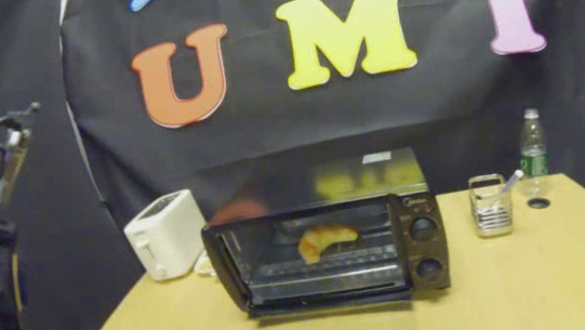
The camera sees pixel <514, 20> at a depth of 0.727 m.
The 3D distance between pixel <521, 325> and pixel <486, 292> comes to 0.092 m.
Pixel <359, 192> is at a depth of 0.463 m.
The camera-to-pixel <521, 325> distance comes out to 0.328 m.
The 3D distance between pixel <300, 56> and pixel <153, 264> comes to 0.689 m.
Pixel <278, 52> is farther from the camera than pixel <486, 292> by 0.500 m.
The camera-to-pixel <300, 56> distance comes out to 0.909 m.
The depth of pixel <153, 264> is 0.739 m.
